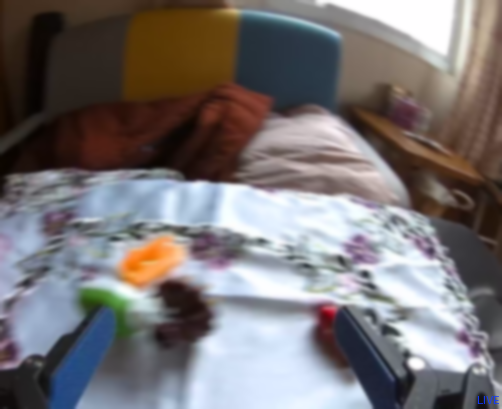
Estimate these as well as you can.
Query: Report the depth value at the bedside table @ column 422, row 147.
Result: 33.2 inches.
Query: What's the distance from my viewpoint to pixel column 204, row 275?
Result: 11.0 inches.
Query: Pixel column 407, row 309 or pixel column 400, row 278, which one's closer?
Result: Pixel column 407, row 309.
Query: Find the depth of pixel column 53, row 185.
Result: 13.8 inches.
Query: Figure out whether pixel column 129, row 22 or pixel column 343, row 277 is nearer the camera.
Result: Pixel column 343, row 277.
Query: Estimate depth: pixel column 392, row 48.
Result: 40.0 inches.
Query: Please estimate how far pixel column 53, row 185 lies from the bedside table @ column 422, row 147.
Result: 44.5 inches.
